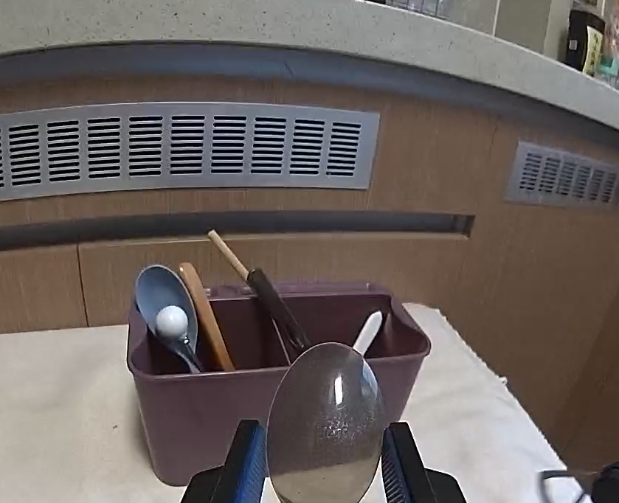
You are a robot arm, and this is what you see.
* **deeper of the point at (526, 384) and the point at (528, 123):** point at (526, 384)
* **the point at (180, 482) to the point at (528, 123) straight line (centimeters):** 52.4
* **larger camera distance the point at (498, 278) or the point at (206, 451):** point at (498, 278)
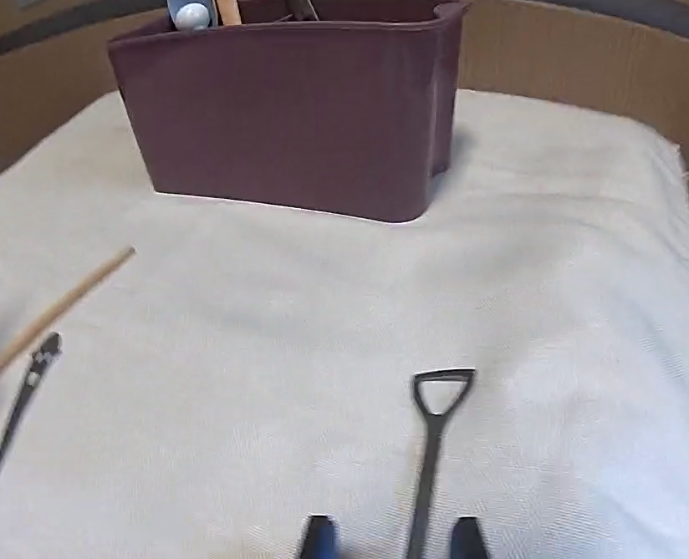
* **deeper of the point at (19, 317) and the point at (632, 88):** point at (632, 88)
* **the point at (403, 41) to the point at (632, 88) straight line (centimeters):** 25.7
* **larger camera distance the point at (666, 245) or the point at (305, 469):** point at (666, 245)
